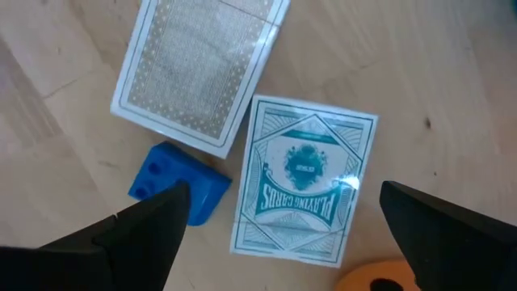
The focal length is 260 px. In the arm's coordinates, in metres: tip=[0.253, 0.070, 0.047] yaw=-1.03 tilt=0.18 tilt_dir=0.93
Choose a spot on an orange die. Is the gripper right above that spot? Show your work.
Orange die: pixel (380, 278)
Spot straight below the gripper: (283, 171)
Gap right in the image ≈ 0.058 m
Gap up in the image ≈ -0.065 m
Image right, in the arm's axes = (cos(yaw), sin(yaw)) = (cos(-1.03), sin(-1.03)) = (0.515, -0.857)
Image up, in the arm's axes = (-sin(yaw), cos(yaw)) = (0.857, 0.515)
Move = gap right × image right + gap up × image up = 0.058 × (0.515, -0.857) + (-0.065) × (0.857, 0.515) = (-0.026, -0.083) m
Target = tip + move = (0.253, 0.070) + (-0.026, -0.083) = (0.227, -0.013) m
Distance to move = √((-0.026)² + (-0.083)²) = 0.087 m
Lined up (within 0.02 m)? 0.087 ≥ 0.02, so no
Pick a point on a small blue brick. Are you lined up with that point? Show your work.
Small blue brick: pixel (206, 189)
Spot straight below the gripper: (283, 171)
Gap right in the image ≈ -0.043 m
Gap up in the image ≈ -0.011 m
Image right, in the arm's axes = (cos(yaw), sin(yaw)) = (cos(-1.03), sin(-1.03)) = (0.515, -0.857)
Image up, in the arm's axes = (-sin(yaw), cos(yaw)) = (0.857, 0.515)
Move = gap right × image right + gap up × image up = -0.043 × (0.515, -0.857) + (-0.011) × (0.857, 0.515) = (-0.032, 0.031) m
Target = tip + move = (0.253, 0.070) + (-0.032, 0.031) = (0.221, 0.101) m
Distance to move = √((-0.032)² + 0.031²) = 0.045 m
Lined up (within 0.02 m)? 0.045 ≥ 0.02, so no
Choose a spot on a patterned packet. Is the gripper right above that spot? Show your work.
Patterned packet: pixel (198, 69)
Spot straight below the gripper: (283, 171)
Gap right in the image ≈ -0.043 m
Gap up in the image ≈ 0.053 m
Image right, in the arm's axes = (cos(yaw), sin(yaw)) = (cos(-1.03), sin(-1.03)) = (0.515, -0.857)
Image up, in the arm's axes = (-sin(yaw), cos(yaw)) = (0.857, 0.515)
Move = gap right × image right + gap up × image up = -0.043 × (0.515, -0.857) + 0.053 × (0.857, 0.515) = (0.023, 0.064) m
Target = tip + move = (0.253, 0.070) + (0.023, 0.064) = (0.276, 0.134) m
Distance to move = √(0.023² + 0.064²) = 0.068 m
Lined up (within 0.02 m)? 0.068 ≥ 0.02, so no
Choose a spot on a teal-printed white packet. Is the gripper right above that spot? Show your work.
Teal-printed white packet: pixel (303, 190)
Spot straight below the gripper: (283, 171)
Gap right in the image ≈ 0.010 m
Gap up in the image ≈ -0.010 m
Image right, in the arm's axes = (cos(yaw), sin(yaw)) = (cos(-1.03), sin(-1.03)) = (0.515, -0.857)
Image up, in the arm's axes = (-sin(yaw), cos(yaw)) = (0.857, 0.515)
Move = gap right × image right + gap up × image up = 0.010 × (0.515, -0.857) + (-0.010) × (0.857, 0.515) = (-0.003, -0.014) m
Target = tip + move = (0.253, 0.070) + (-0.003, -0.014) = (0.250, 0.056) m
Distance to move = √((-0.003)² + (-0.014)²) = 0.014 m
Lined up (within 0.02 m)? 0.014 < 0.02, so yes
